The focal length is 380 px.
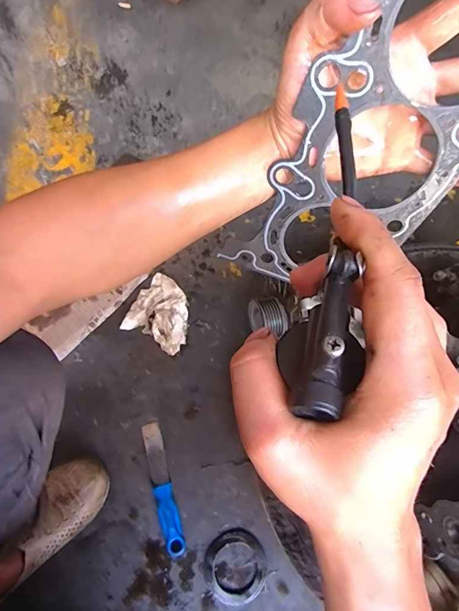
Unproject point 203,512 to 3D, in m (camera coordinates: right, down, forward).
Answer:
(-0.042, 0.341, 0.598)

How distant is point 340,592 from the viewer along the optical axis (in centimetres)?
16.2

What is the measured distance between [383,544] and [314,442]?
0.06 meters

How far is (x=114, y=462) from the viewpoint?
0.64m

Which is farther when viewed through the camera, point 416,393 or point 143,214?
point 143,214

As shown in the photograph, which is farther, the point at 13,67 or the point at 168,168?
the point at 13,67

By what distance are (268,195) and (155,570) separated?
58.2 centimetres

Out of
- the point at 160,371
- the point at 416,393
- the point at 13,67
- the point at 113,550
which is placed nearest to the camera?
the point at 416,393

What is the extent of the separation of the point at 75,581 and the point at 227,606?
0.783 ft

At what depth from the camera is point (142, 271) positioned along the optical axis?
1.050ft

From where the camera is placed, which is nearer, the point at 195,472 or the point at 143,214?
the point at 143,214

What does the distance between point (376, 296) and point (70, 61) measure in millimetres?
1231

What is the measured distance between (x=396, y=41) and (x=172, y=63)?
100.8 centimetres

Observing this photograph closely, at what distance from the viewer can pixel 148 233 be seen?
29.7cm

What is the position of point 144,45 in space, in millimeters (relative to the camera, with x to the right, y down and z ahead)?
(-239, -733, 1123)

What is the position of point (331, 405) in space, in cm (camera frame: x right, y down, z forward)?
(3.8, 3.8, 13.9)

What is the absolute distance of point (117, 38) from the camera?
1123 millimetres

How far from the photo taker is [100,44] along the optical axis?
1.10m

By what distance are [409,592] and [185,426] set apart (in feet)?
1.72

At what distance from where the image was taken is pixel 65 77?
1.05 m

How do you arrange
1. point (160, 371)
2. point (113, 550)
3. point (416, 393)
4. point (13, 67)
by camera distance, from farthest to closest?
point (13, 67) > point (160, 371) > point (113, 550) > point (416, 393)

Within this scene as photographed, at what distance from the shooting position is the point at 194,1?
1178mm

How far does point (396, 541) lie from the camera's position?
0.520 feet
